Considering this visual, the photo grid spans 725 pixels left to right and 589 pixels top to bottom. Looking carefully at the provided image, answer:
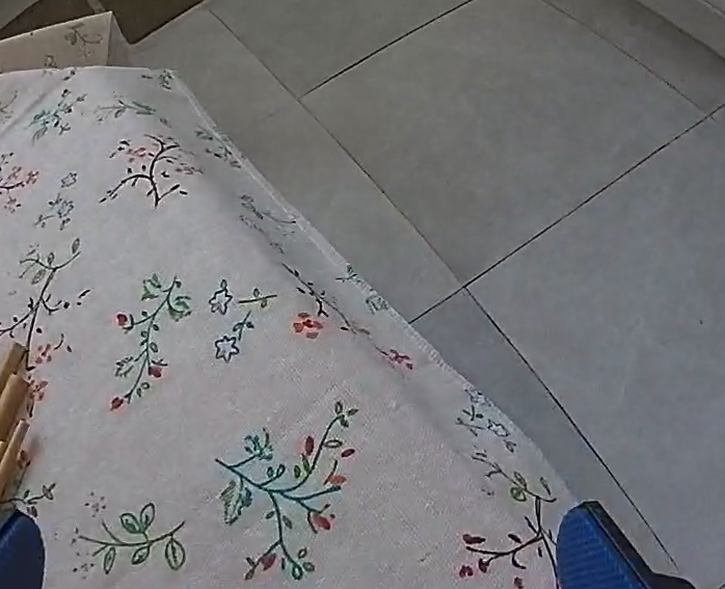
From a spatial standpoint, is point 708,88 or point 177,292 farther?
point 708,88

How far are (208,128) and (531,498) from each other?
260 millimetres

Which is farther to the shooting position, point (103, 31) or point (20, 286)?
point (103, 31)

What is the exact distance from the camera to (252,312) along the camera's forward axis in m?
0.21

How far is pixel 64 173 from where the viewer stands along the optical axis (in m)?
0.28

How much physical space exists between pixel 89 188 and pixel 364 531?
0.20 m

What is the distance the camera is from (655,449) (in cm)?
40.1

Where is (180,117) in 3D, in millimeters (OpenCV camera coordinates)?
(-96, -96, 326)

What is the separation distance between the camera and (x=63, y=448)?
0.21 m

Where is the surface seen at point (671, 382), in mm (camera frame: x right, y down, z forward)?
(223, 59, 420)

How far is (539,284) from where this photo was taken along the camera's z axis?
48.4 cm

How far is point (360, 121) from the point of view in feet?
2.02

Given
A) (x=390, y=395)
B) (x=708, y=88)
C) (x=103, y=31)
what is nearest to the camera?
(x=390, y=395)

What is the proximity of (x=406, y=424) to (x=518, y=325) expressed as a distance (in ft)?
1.02

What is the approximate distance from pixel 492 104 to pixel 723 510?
0.41 meters

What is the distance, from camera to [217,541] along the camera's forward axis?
178 millimetres

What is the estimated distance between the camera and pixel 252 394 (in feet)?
0.65

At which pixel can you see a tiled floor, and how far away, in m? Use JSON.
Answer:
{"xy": [625, 171], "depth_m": 0.512}
